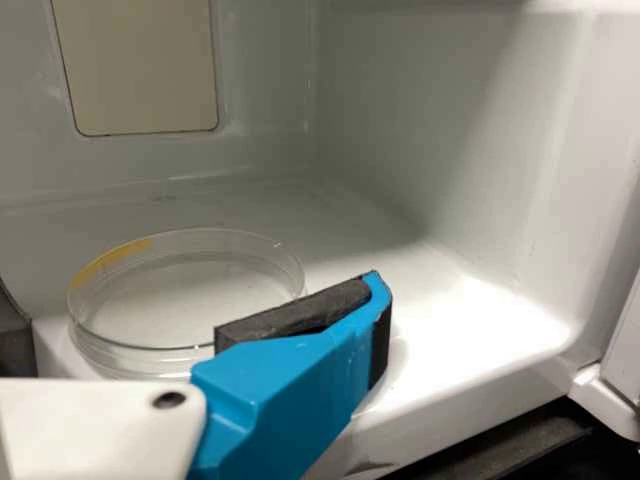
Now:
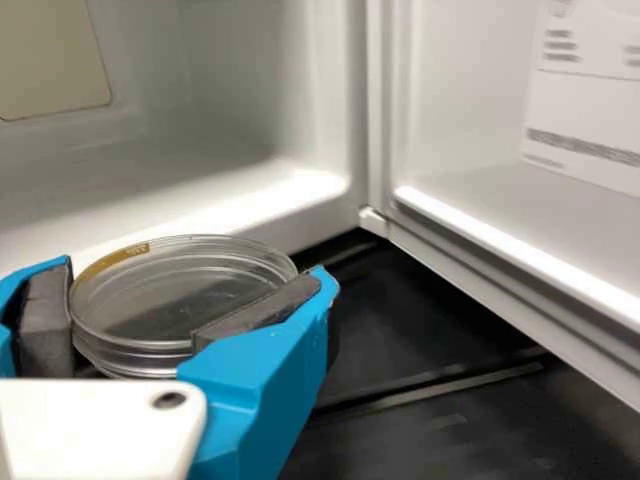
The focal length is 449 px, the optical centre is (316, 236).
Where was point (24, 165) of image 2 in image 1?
[99, 193]
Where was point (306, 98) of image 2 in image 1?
[518, 181]
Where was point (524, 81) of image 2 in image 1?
out of view
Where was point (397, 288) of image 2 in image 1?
out of view
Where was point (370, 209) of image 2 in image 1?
[596, 374]
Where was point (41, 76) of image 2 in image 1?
[137, 86]
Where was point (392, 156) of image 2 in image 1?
out of view
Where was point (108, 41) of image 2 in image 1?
[226, 51]
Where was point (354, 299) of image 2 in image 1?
out of view
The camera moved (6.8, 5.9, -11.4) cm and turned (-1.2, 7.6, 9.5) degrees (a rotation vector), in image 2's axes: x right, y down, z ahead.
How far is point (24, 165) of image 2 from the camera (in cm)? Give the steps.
In image 1: (99, 193)
Lens distortion: small
With the camera's turn undone = (99, 193) rotated by (1.2, -7.6, -9.5) degrees = (14, 224)
Shift in y = 224 − 165 = 59 px
Pixels from centre = 224 − 236 = -12 px
Depth = (focal length × move down − pixels from centre × move ahead) ÷ shift = (449 × 5.9 − (-12) × (-11.4)) ÷ 59 = (2649.1 − 136.8) ÷ 59 = 2512.3 ÷ 59 = 42.6 cm
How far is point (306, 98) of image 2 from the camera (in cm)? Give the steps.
In image 1: (518, 181)
Lens distortion: small
With the camera's turn undone = (518, 181) rotated by (1.2, -7.6, -9.5) degrees = (439, 148)
Shift in x = 439 − 306 = 133 px
Pixels from centre = 439 − 316 = 123 px
Depth = (focal length × move right − pixels from centre × move ahead) ÷ shift = (449 × 6.8 − 123 × (-11.4)) ÷ 133 = (3053.2 − (-1402.2)) ÷ 133 = 4455.4 ÷ 133 = 33.5 cm
